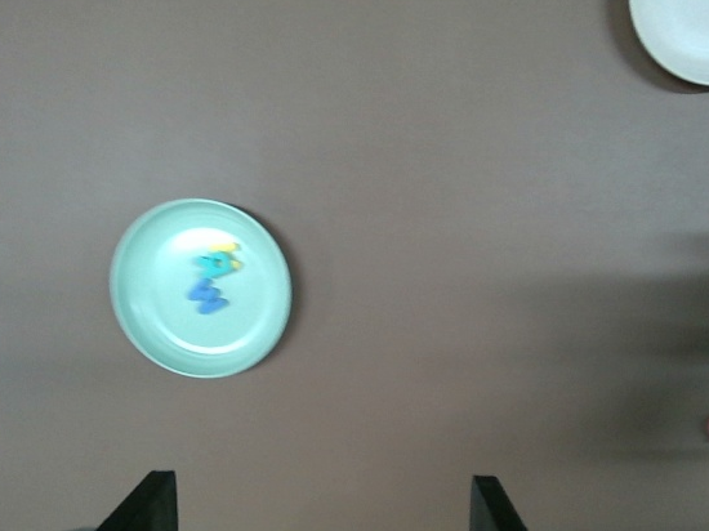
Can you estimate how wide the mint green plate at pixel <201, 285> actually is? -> about 202 mm
